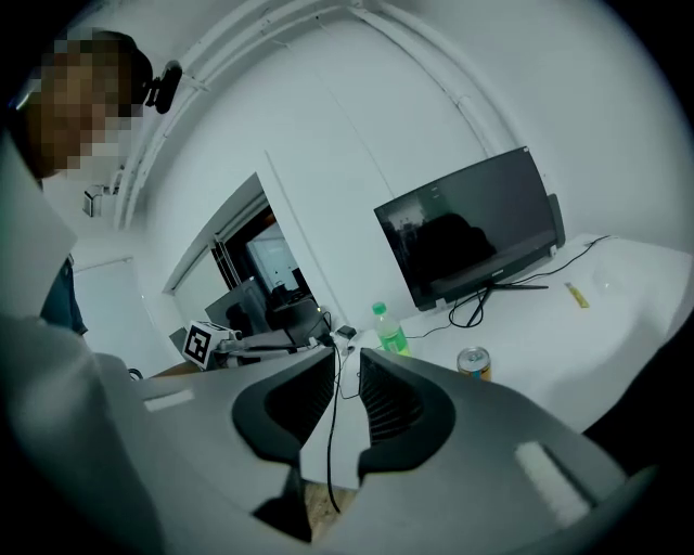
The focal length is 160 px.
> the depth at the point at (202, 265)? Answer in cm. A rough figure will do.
125 cm
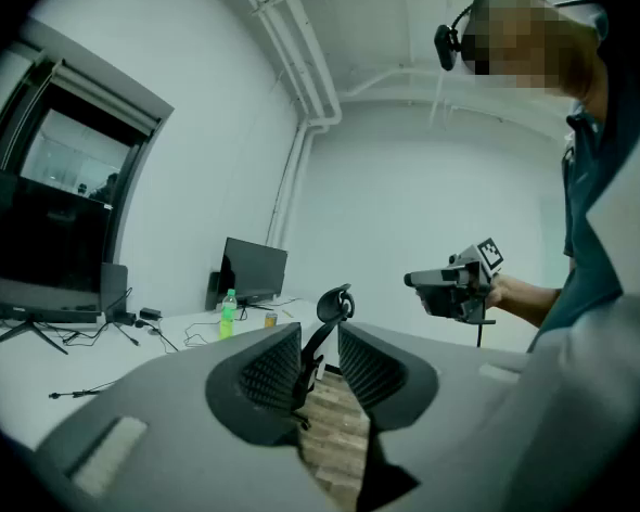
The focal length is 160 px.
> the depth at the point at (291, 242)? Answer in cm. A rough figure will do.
175 cm
